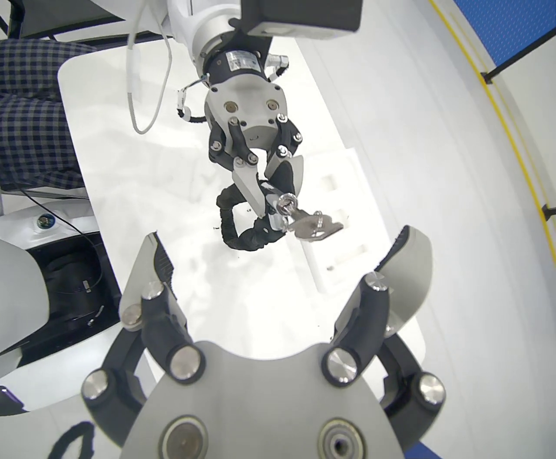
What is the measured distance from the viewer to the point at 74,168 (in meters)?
0.505

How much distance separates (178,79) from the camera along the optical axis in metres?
0.474

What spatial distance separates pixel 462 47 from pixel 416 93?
3.699ft

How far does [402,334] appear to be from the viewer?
1.702 ft

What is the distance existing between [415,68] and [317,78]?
99.4 centimetres

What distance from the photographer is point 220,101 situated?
0.580ft

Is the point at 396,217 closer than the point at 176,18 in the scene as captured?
No

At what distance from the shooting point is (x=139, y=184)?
1.390 feet

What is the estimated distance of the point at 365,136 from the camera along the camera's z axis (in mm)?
1356

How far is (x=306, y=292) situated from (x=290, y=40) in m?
0.677

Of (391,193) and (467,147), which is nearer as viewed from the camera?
(391,193)

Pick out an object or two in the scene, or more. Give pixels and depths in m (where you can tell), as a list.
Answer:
- lock (285, 204): 0.154 m
- key (313, 226)

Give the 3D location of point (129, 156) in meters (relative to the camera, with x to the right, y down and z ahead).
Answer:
(-0.294, -0.136, 0.426)

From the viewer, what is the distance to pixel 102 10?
2.101ft

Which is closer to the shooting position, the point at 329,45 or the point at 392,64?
the point at 329,45

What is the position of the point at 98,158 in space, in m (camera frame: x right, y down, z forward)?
(-0.349, -0.128, 0.410)

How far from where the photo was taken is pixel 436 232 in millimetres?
1373

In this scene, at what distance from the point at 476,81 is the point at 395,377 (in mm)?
3026
